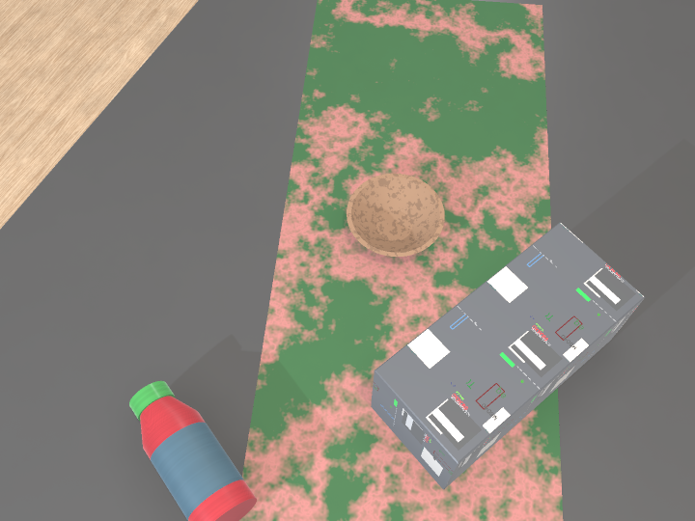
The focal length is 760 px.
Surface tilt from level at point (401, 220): 0 degrees
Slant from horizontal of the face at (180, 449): 2 degrees
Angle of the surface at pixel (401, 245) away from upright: 51 degrees
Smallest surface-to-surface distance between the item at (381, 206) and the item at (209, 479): 7.2 inches
